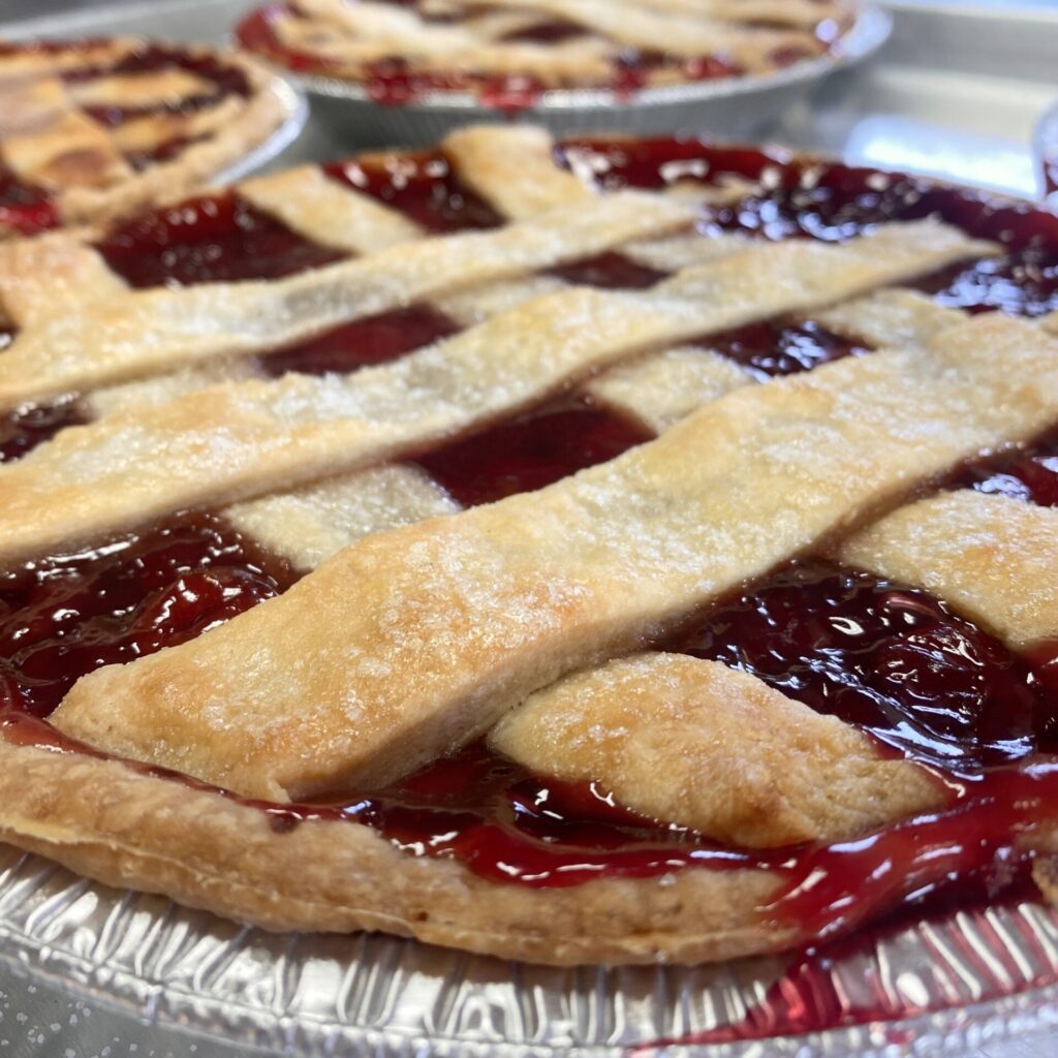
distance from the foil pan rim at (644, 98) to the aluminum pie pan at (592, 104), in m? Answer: approximately 0.019m
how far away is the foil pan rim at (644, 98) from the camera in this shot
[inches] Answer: approximately 24.0in
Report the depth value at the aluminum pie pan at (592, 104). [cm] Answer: approximately 60.7cm
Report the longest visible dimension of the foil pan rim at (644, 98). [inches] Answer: approximately 8.6in
